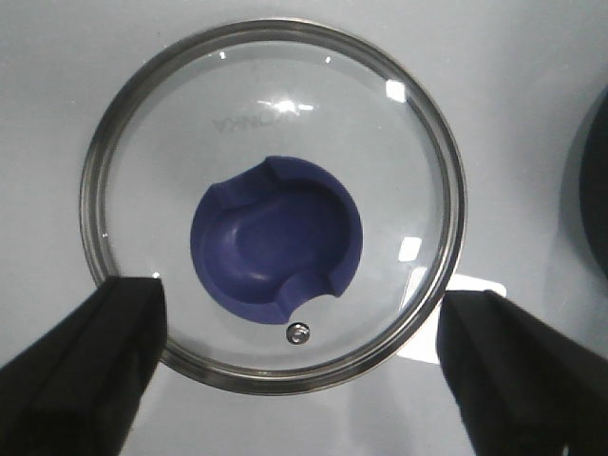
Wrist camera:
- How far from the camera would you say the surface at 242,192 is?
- Somewhere near 16.7 centimeters.
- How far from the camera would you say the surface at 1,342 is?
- Somewhere near 22.5 centimeters.
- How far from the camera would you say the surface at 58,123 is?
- Somewhere near 21.4 centimeters.
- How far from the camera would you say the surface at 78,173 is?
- Somewhere near 21.7 centimeters.
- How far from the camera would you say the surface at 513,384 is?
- Somewhere near 7.9 centimeters.
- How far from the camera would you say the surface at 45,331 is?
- Somewhere near 22.5 centimeters.
